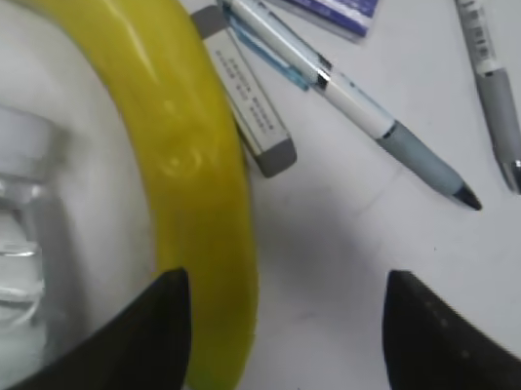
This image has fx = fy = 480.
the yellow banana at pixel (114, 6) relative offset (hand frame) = Left: 4.9 cm; up: 7.1 cm; forward: 4.7 cm
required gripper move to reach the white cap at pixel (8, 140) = Left: 7.9 cm; up: 3.6 cm; forward: 3.2 cm
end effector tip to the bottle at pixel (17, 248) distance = 10.4 cm
